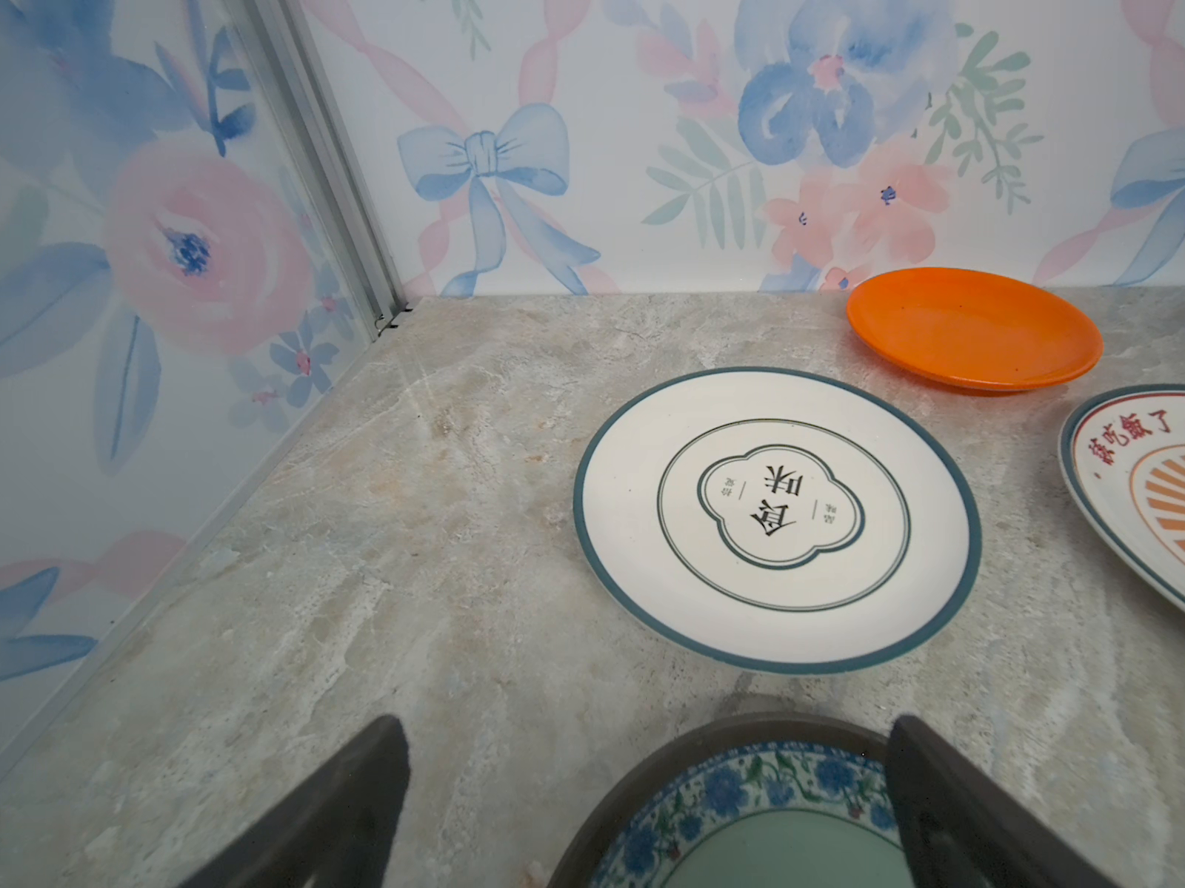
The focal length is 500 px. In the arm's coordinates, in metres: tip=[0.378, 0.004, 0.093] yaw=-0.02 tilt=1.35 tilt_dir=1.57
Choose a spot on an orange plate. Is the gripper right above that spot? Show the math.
Orange plate: at (971, 328)
Spot straight below the gripper: (668, 856)
Gap right in the picture ~ 0.221 m
Gap up in the picture ~ 0.281 m
Picture right, in the arm's axes = (cos(yaw), sin(yaw)) = (cos(-0.02), sin(-0.02)) = (1.000, -0.020)
Picture up, in the arm's axes = (-sin(yaw), cos(yaw)) = (0.020, 1.000)
Move = gap right * picture right + gap up * picture up = 0.221 * (1.000, -0.020) + 0.281 * (0.020, 1.000) = (0.227, 0.277) m
Goal = tip + move = (0.378, 0.004) + (0.227, 0.277) = (0.605, 0.281) m
Length of the move = sqrt(0.227**2 + 0.277**2) = 0.358 m
Lined up (within 0.02 m)? 0.358 >= 0.02, so no
